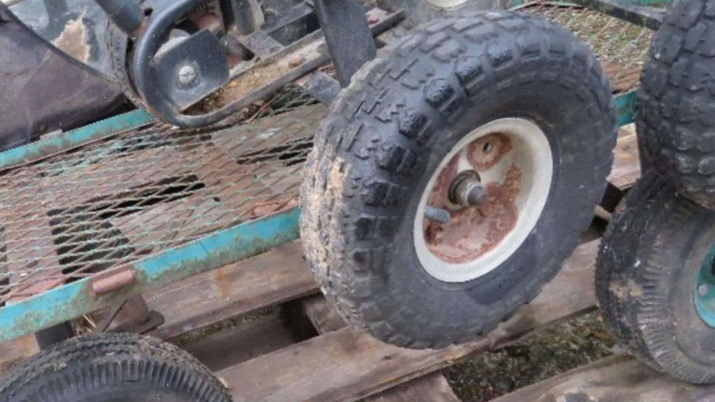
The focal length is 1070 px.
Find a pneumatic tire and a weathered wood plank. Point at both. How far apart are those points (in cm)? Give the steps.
Pneumatic tire: at (442, 153), depth ~ 78.2 cm
Weathered wood plank: at (257, 401), depth ~ 100.8 cm
Offset in the image plane ~ 24.8 cm
Depth offset = 100.8 - 78.2 = 22.6 cm
Total distance = sqrt(offset in the image plane**2 + depth offset**2) = sqrt(24.8**2 + 22.6**2) = 33.6 cm
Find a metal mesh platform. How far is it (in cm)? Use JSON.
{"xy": [113, 205], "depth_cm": 101.8}
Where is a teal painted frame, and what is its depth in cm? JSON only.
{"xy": [74, 295], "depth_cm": 85.3}
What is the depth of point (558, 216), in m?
0.856
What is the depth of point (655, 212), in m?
0.909
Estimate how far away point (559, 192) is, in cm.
84.8
